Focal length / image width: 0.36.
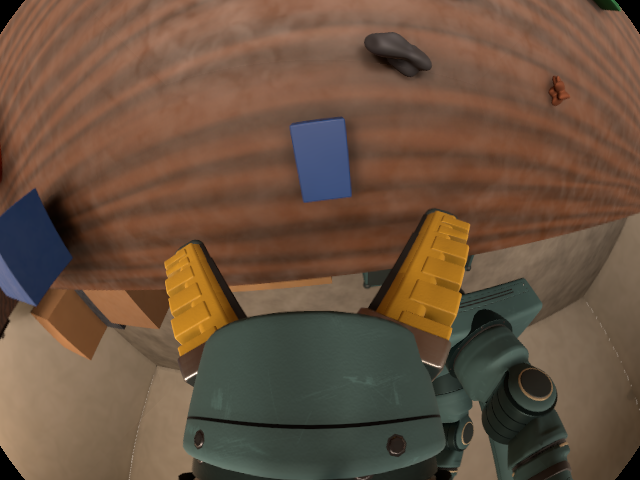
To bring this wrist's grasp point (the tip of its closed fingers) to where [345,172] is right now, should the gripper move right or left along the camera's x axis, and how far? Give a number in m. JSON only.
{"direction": "right", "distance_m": 0.031}

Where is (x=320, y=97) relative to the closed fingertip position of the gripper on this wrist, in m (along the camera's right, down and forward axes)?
(0.004, -0.152, 0.089)

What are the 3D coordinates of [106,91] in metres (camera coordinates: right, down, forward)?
(-0.287, -0.200, 0.163)

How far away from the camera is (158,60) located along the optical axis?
0.523 ft

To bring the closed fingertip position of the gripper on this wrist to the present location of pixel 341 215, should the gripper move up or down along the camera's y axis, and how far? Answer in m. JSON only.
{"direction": "up", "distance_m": 0.035}

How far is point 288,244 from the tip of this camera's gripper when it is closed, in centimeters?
20.6

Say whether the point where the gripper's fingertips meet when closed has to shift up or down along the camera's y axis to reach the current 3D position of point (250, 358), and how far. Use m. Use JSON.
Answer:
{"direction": "down", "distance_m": 0.019}

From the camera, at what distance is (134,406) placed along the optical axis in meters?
2.07

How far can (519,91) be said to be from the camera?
0.18 metres

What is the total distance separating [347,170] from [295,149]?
59 mm

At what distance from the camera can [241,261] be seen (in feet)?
1.11

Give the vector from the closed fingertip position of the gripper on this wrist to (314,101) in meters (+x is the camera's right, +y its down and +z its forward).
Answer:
(-0.002, -0.149, 0.092)

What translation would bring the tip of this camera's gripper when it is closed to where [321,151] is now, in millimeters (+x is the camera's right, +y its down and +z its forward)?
(5, -95, 106)

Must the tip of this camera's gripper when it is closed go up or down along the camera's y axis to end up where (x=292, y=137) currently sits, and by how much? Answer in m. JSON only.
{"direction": "up", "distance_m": 0.107}

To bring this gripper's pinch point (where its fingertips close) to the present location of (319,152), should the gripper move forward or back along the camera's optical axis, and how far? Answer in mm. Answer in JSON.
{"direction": "forward", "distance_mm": 106}

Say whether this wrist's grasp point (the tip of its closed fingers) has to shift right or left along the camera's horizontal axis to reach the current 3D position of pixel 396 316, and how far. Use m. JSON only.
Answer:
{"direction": "right", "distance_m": 0.026}

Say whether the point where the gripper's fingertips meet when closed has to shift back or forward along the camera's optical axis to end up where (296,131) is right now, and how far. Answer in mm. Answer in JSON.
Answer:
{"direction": "forward", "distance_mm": 92}

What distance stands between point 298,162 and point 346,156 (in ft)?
0.17

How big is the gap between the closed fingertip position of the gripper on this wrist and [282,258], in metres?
0.23

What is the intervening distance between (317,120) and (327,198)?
8.8 cm
